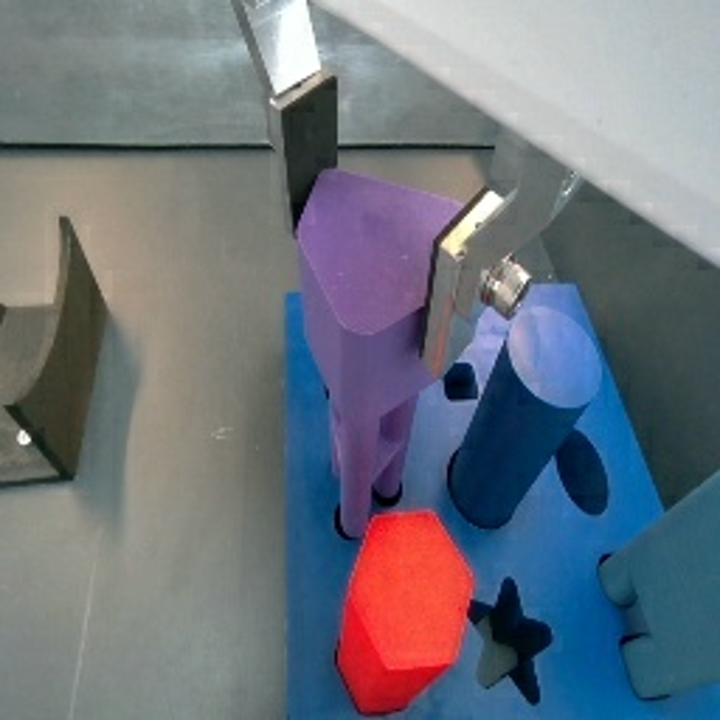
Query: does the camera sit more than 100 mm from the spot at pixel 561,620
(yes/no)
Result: yes
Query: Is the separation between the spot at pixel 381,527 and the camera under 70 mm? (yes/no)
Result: no
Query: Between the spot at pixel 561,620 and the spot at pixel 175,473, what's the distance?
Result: ~253 mm
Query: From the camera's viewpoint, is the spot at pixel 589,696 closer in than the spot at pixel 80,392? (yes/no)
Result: yes
